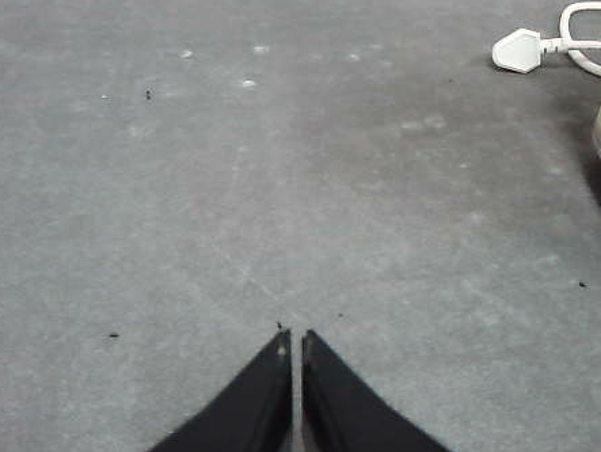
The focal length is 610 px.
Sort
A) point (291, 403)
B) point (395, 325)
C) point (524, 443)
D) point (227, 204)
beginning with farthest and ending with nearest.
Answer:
1. point (227, 204)
2. point (395, 325)
3. point (524, 443)
4. point (291, 403)

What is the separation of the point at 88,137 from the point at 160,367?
0.693ft

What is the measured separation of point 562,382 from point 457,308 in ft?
0.17

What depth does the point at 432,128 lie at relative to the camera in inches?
16.73

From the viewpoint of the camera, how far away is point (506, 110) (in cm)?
44.3

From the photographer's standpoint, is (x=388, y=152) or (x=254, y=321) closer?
(x=254, y=321)

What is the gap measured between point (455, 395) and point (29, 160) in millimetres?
294

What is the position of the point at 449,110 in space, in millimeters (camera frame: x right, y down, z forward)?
(108, -83, 446)

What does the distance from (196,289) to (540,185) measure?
0.696 ft

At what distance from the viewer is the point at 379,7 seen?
0.63m

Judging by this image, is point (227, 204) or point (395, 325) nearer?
point (395, 325)

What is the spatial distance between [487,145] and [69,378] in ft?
0.94

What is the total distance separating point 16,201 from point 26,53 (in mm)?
232

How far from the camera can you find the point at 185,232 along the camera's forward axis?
0.33 m

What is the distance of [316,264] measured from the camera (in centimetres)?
31.0

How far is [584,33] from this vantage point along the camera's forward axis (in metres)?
0.57

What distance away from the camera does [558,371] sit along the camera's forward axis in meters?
0.26

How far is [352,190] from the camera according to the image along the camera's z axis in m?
0.36

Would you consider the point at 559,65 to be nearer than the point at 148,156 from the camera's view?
No

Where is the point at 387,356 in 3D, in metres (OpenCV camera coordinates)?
(0.037, 0.055, 0.262)

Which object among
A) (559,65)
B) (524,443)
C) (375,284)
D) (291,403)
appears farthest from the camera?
(559,65)

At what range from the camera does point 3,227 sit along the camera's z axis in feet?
1.10

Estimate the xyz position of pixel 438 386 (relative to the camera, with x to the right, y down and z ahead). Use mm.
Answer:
(56, 65, 249)
